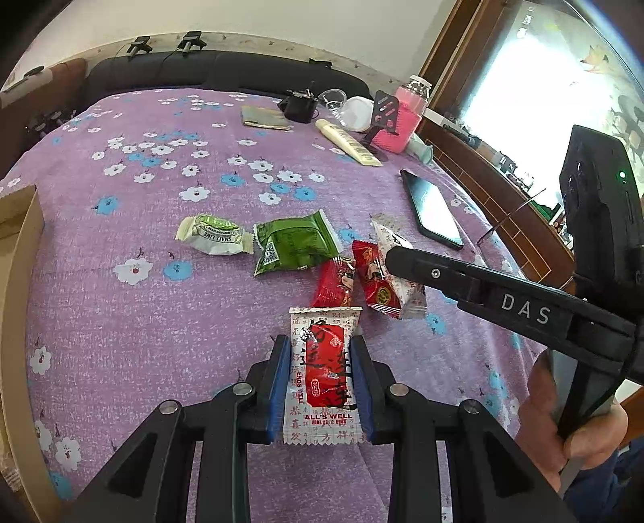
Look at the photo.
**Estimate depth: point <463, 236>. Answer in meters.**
About 0.304 meters

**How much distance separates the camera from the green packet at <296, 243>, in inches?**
About 6.5 inches

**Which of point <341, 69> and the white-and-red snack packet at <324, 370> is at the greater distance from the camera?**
Point <341, 69>

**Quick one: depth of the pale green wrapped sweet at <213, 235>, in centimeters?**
About 15.1 centimeters

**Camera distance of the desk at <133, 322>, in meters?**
About 0.111 meters

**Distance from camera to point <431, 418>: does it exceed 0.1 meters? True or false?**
False

